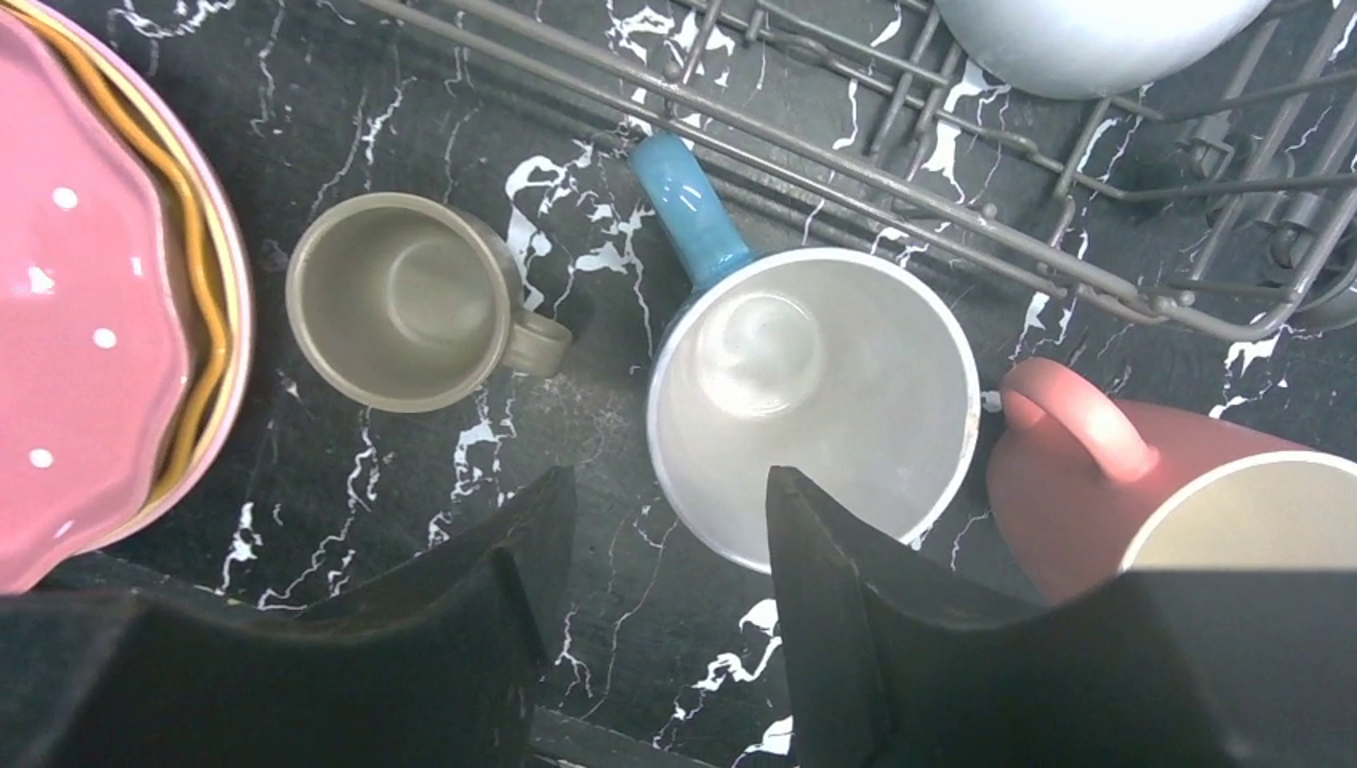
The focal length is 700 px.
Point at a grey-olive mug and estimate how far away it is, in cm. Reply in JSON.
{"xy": [400, 295], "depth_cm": 25.0}
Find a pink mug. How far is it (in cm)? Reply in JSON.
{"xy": [1106, 482], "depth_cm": 19.7}
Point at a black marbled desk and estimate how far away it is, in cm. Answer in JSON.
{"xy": [320, 482], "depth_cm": 27.6}
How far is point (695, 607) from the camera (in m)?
0.293
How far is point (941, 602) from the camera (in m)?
0.073
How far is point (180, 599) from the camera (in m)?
0.287
